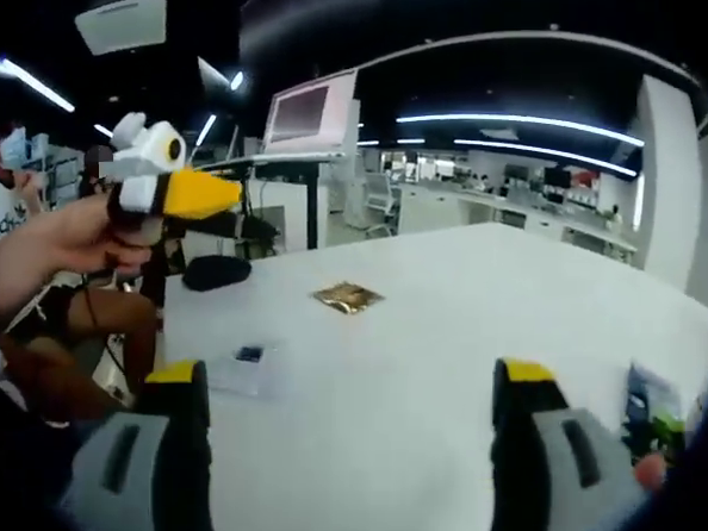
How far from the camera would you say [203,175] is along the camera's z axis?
0.110 meters

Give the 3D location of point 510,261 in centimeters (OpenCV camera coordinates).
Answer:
(34.3, -0.6, 47.2)

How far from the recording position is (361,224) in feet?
12.663

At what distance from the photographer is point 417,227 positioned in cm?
298.8

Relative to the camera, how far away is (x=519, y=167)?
12.718 feet

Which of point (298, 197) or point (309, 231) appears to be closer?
point (309, 231)

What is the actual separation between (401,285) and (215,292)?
0.249m

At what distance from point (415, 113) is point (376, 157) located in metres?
1.346

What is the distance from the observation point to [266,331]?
22.3cm

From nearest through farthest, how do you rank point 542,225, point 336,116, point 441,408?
point 441,408
point 336,116
point 542,225

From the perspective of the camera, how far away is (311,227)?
809 mm

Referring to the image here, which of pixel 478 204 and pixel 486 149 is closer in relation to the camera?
pixel 478 204

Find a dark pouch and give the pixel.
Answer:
(653, 403)

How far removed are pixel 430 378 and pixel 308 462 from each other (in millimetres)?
113

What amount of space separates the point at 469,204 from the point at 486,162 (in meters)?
2.490

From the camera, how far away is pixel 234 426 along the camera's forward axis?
122 mm

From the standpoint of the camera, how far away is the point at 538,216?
190.5 centimetres

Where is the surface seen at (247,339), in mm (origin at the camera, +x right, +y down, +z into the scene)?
(-97, 69, 208)
